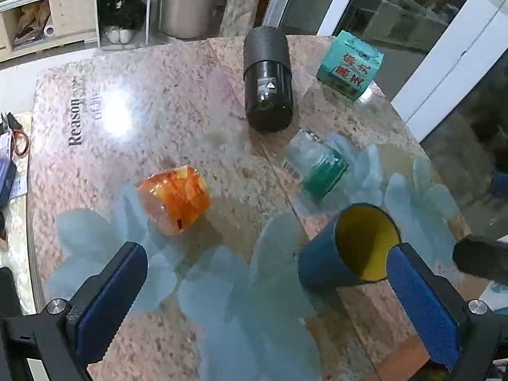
Toward which side of the frame must the teal box at pixel (351,64) be moved to get to the black cylinder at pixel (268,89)? Say left or right. -> left
The dark blue plastic cup is the goal; which way does the black cylinder move relative to the camera: farther or closer? -> closer
Camera directions only: what left/right, up/down and forward/back move takes the dark blue plastic cup at pixel (330,262) to the teal box at pixel (351,64)? Use centimetres. -> 8.5 centimetres right; 25.7 centimetres up; 22.0 centimetres forward
Can you confirm whether the black cylinder is narrower than 3 centimetres? Return a boolean. -> false
